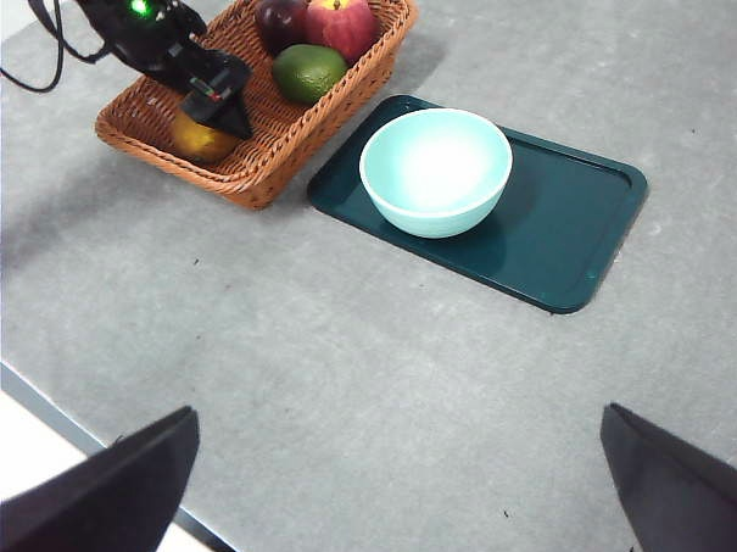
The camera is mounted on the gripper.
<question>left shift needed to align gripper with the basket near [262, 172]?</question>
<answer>Yes</answer>
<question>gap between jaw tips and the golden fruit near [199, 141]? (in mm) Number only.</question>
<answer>441</answer>
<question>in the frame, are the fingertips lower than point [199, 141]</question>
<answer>Yes</answer>
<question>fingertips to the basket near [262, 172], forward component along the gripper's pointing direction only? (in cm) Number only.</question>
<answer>34.3</answer>
